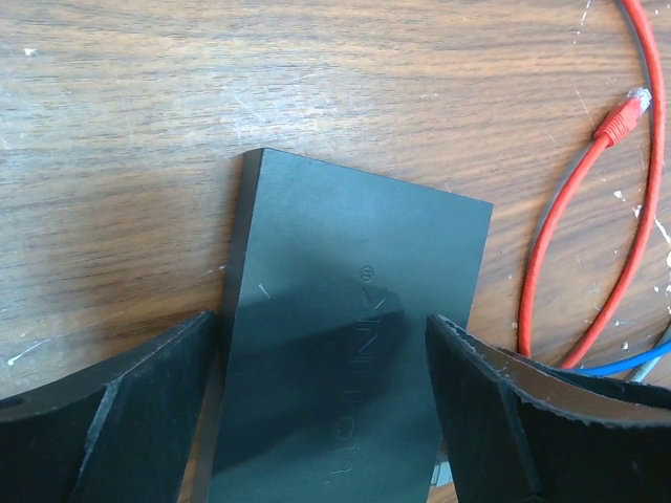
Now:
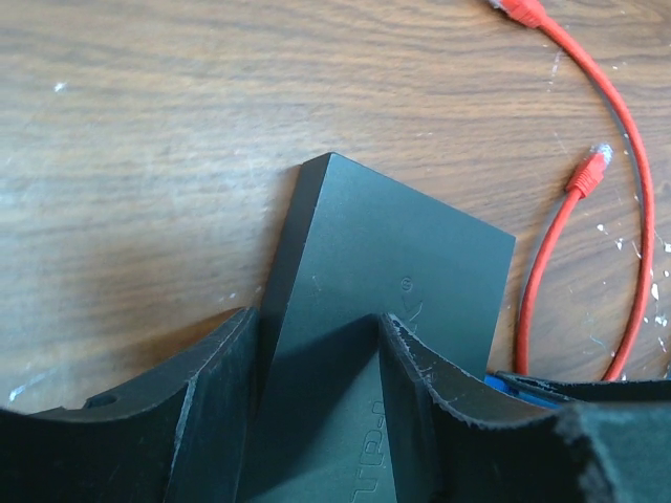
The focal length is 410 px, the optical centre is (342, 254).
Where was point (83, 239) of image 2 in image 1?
[67, 213]
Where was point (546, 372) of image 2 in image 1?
[544, 341]
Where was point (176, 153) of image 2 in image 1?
[158, 122]
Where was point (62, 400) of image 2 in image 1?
[57, 368]
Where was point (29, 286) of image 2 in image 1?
[17, 260]
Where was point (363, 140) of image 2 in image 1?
[360, 104]
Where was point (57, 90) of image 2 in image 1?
[27, 55]
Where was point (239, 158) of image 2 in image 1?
[226, 126]
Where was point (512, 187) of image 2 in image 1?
[523, 151]
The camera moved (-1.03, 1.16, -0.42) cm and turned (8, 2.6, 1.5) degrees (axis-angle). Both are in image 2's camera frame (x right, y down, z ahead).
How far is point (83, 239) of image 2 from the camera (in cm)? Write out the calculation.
Match in image 1: (67, 213)
Lens distortion: small
Without the rotation = (67, 213) rotated by (-8, -2.6, -1.5) degrees = (40, 278)
Disparity in x = 40 - 83 = -43 px
Pixels from centre = 40 - 342 = -302 px
Depth = (focal length * move right - pixels from centre * move ahead) / disparity = (410 * (-1.03) - (-302) * (-0.42)) / (-43) = (-422.3 - 126.84) / (-43) = -549.14 / (-43) = 12.8 cm
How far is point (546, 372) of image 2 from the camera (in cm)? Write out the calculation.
Match in image 1: (544, 341)
Lens distortion: small
Without the rotation = (544, 341) rotated by (-8, -2.6, -1.5) degrees = (532, 395)
Disparity in y = 395 - 372 = 23 px
Pixels from centre = 395 - 254 = 141 px
Depth = (focal length * move down - pixels from centre * move ahead) / disparity = (410 * 1.16 - 141 * (-0.42)) / 23 = (475.6 - (-59.22)) / 23 = 534.82 / 23 = 23.3 cm
